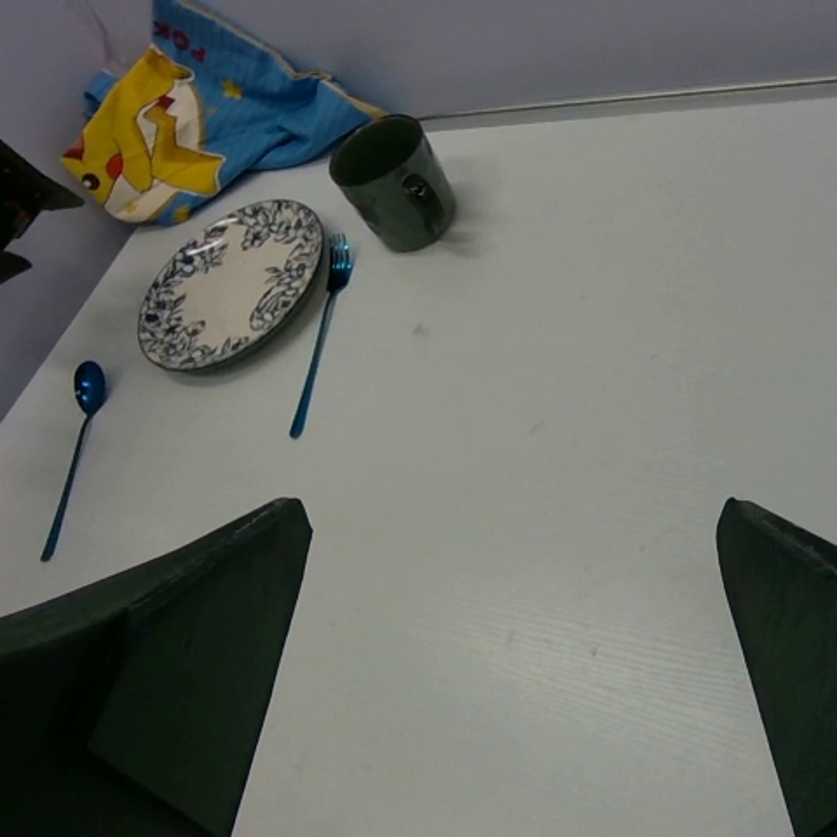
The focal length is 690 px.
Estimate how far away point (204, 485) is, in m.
0.571
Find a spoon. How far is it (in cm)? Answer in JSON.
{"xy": [89, 384], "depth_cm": 67.0}
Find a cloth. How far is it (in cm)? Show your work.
Pixel: (210, 105)
Edges: (155, 220), (269, 49)
Size in the image = sqrt((269 - 155)^2 + (220 - 49)^2) = 206 px
Physical size ≈ 23.8 cm
Distance = focal length * physical size / size in the image = 690 * 23.8 / 206 = 79.7 cm
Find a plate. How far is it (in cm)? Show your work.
Pixel: (229, 288)
Edges: (147, 355), (317, 218)
Size in the image = sqrt((317 - 147)^2 + (355 - 218)^2) = 218 px
Physical size ≈ 21.2 cm
Distance = focal length * physical size / size in the image = 690 * 21.2 / 218 = 67.1 cm
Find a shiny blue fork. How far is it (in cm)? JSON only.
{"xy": [342, 265], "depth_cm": 65.4}
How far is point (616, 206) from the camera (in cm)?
57.2
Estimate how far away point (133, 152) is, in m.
0.794
